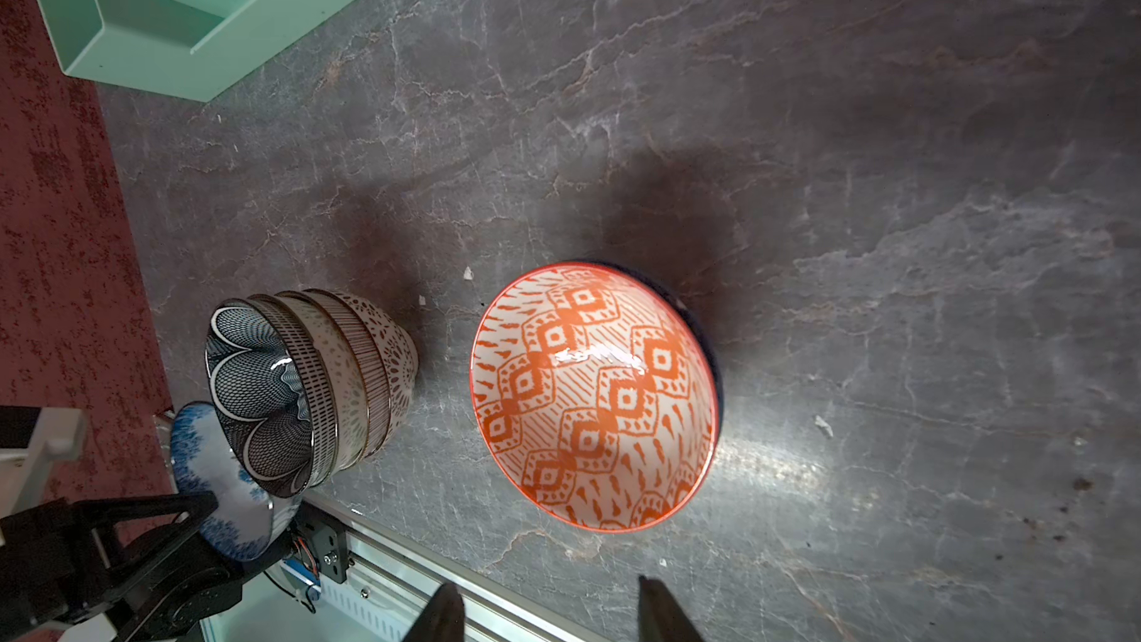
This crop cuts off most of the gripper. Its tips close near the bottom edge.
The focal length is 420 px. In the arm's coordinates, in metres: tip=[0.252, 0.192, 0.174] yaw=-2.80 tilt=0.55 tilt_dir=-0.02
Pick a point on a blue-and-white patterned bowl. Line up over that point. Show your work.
Blue-and-white patterned bowl: pixel (252, 517)
Where the gripper would land: (679, 414)
Gap right in the picture ≈ -0.355 m
Gap up in the picture ≈ -0.154 m
Picture right, in the arm's axes = (cos(yaw), sin(yaw)) = (cos(-2.80), sin(-2.80)) = (-0.942, -0.335)
Picture up, in the arm's axes = (-sin(yaw), cos(yaw)) = (0.335, -0.942)
Move = gap right × picture right + gap up × picture up = -0.355 × (-0.942, -0.335) + (-0.154) × (0.335, -0.942) = (0.283, 0.264) m
New position = tip + move = (0.252, 0.192) + (0.283, 0.264) = (0.535, 0.456) m
Distance to move = √(0.283² + 0.264²) = 0.387 m
Already lined up (within 0.02 m)? 0.387 ≥ 0.02, so no
